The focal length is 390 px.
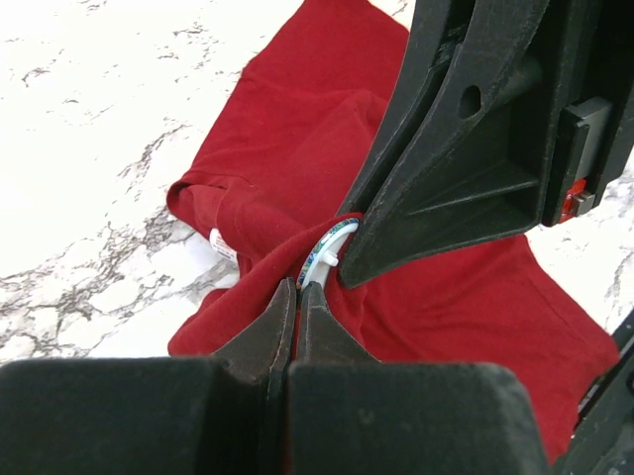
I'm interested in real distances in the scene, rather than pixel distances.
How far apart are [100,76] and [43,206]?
137 mm

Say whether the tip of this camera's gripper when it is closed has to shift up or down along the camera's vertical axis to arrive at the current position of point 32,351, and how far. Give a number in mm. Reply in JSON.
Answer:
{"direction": "down", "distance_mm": 71}

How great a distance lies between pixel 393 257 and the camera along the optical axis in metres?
0.16

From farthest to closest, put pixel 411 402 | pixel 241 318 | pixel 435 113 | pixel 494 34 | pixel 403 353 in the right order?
pixel 403 353, pixel 241 318, pixel 435 113, pixel 494 34, pixel 411 402

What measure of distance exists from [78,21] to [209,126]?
16.1 centimetres

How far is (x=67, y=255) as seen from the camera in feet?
1.09

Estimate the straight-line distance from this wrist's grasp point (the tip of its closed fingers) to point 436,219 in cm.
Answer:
5.9

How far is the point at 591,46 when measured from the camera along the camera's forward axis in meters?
0.11

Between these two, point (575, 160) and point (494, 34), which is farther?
point (575, 160)

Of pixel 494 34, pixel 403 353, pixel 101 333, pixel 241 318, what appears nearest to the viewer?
pixel 494 34

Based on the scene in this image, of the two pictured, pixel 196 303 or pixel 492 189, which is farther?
pixel 196 303

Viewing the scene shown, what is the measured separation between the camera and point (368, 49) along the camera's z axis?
43.5 centimetres

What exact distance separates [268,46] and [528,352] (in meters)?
0.44

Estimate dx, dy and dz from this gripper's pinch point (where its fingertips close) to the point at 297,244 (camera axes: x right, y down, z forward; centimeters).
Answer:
(-0.3, -1.8, 0.9)

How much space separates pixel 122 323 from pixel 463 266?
0.34 m

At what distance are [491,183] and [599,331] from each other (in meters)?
0.43

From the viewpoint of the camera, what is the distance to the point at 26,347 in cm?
31.2

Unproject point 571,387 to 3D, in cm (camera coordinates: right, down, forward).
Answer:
(28.3, 16.3, 43.1)

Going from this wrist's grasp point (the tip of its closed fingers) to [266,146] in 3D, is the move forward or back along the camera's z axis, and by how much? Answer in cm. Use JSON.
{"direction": "forward", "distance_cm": 22.2}

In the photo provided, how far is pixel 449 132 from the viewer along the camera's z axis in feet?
0.39

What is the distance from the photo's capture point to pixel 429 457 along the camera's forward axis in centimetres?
2.9

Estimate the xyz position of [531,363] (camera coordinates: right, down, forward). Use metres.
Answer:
(0.232, 0.133, 0.422)

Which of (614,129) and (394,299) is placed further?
(394,299)

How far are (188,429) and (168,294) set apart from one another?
0.34 metres

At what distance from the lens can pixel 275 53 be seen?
0.41 m

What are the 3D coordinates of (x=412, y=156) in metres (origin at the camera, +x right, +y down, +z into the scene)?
(0.031, -0.029, 0.131)

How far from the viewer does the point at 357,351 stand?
0.08m
